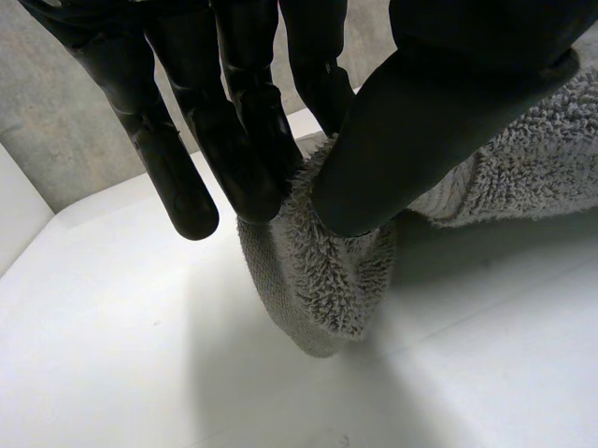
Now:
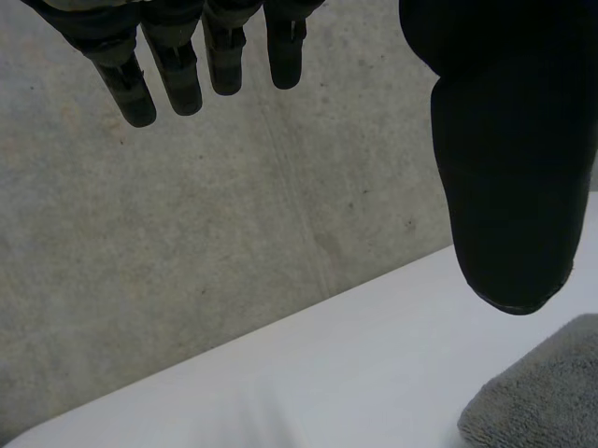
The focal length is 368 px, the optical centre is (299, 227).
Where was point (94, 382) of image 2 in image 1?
[129, 161]
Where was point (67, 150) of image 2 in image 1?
out of view
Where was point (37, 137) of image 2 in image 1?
out of view
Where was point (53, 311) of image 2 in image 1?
[76, 86]
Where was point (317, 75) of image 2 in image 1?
out of view
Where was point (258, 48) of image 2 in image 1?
out of view
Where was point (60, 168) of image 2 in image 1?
out of view
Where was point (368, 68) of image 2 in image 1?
out of view
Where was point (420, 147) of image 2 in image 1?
out of view
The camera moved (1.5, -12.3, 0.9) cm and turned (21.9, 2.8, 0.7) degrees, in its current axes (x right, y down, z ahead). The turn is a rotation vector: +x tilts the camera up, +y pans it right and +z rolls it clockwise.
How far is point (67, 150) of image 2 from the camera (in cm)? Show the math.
In image 1: out of view, so can't triangulate
Depth by eye ≈ 55.3 cm
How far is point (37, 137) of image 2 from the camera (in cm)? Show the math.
In image 1: out of view, so can't triangulate
Depth by eye ≈ 54.0 cm
